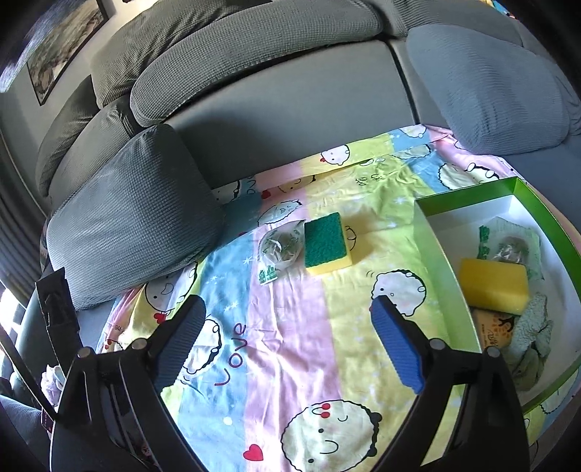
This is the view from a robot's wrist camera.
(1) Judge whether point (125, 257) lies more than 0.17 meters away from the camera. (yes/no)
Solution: Yes.
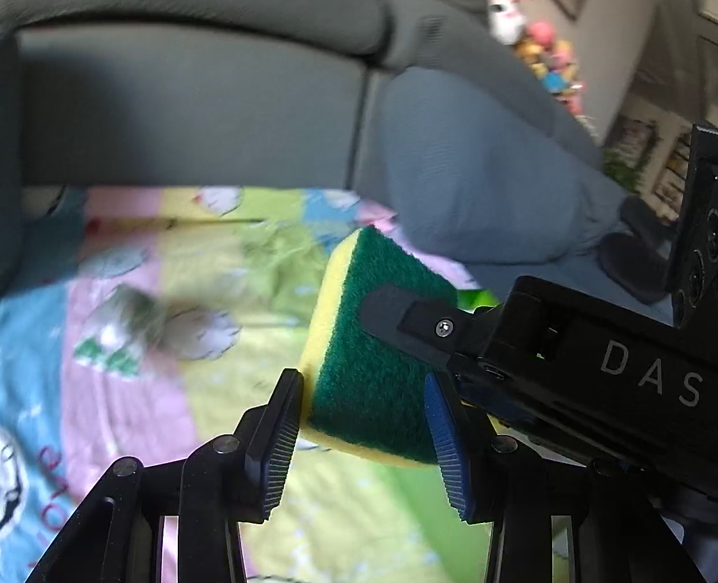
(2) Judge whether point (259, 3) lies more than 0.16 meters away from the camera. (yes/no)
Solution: Yes.
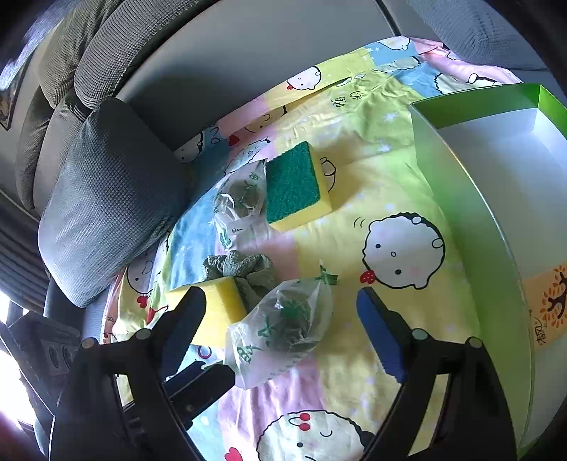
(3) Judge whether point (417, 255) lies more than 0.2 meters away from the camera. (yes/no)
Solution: No.
